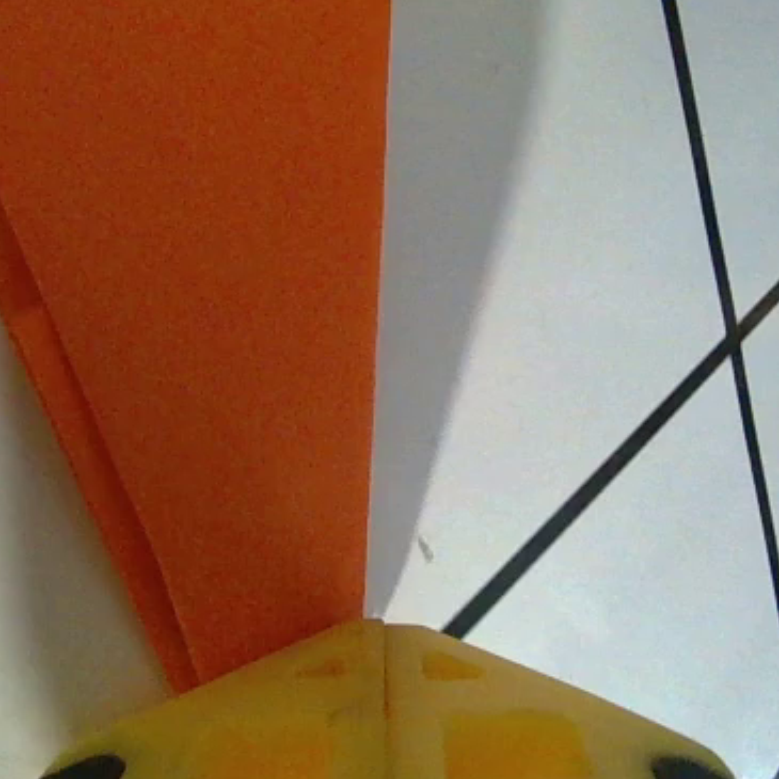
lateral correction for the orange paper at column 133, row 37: left
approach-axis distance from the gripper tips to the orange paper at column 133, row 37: 0.6 centimeters
